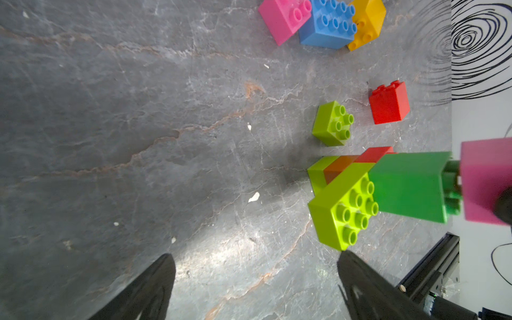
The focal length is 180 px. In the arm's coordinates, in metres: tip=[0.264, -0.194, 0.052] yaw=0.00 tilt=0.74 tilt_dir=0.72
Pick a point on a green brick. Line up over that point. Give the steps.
Green brick: pixel (333, 121)
Going straight down, the gripper lands at: (219, 234)
Error right in the image ≈ 0.108 m
Error up in the image ≈ 0.084 m
Image right, in the arm's axes = (cos(yaw), sin(yaw)) = (cos(0.00), sin(0.00)) = (1.000, 0.000)
Image up, in the arm's axes = (-sin(yaw), cos(yaw)) = (0.000, 1.000)
Move = error right · image right + error up · image up = 0.108 · (1.000, 0.000) + 0.084 · (0.000, 1.000) = (0.108, 0.084) m
Target = tip + move = (0.264, -0.194) + (0.108, 0.084) = (0.372, -0.110) m
Length of the move = √(0.108² + 0.084²) = 0.137 m
Lined up to begin with (within 0.02 m)? 0.137 ≥ 0.02, so no
